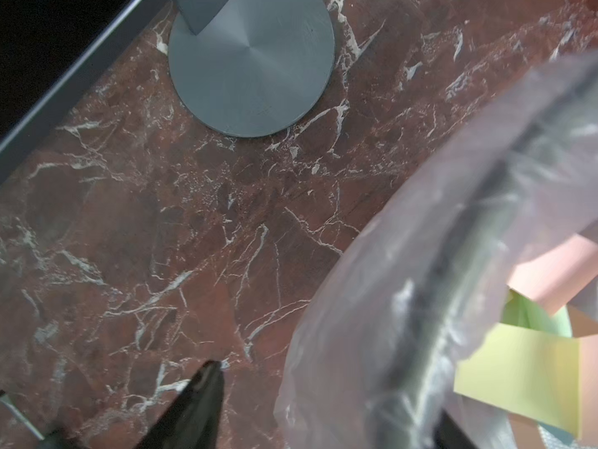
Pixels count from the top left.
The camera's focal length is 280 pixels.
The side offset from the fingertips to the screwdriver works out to 27cm to the left.
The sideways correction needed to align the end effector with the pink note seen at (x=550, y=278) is 17cm to the right.
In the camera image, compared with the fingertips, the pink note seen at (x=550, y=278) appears higher.
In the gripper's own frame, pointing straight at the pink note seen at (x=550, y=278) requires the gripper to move down.
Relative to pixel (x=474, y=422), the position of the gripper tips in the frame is higher.
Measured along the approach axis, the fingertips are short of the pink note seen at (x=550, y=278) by 9cm.
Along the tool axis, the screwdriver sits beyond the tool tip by 10cm.
